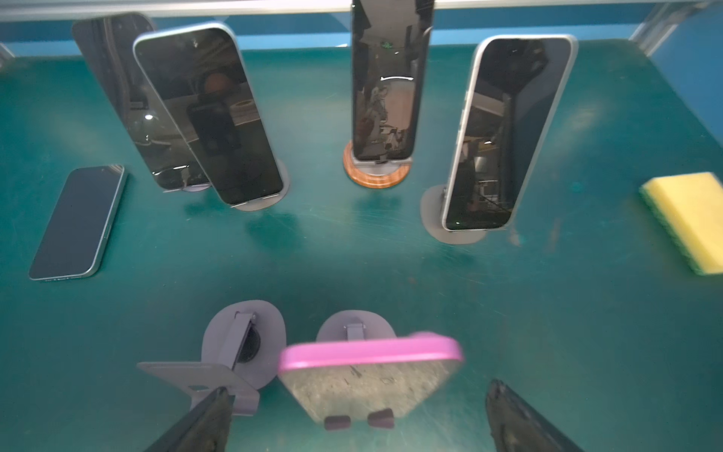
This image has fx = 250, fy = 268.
For my depth test, please say which of the surface at (224,127) and the surface at (200,207) is the farther object.
A: the surface at (224,127) B: the surface at (200,207)
B

Tell me how far into the scene the surface at (226,432) sits, measured from the camera.
A: 8.8 centimeters B: 32.6 centimeters C: 13.6 centimeters D: 21.1 centimeters
A

Range to the surface at (199,278)?
A: 27.6 centimeters B: 9.4 centimeters C: 16.1 centimeters D: 47.4 centimeters
A

Guess how far the surface at (68,231) is from the lens.
A: 29.4 centimeters B: 19.8 centimeters C: 43.6 centimeters D: 13.4 centimeters
A

how far away is the surface at (492,235) from the surface at (199,278)
A: 33.4 centimeters B: 66.2 centimeters
A

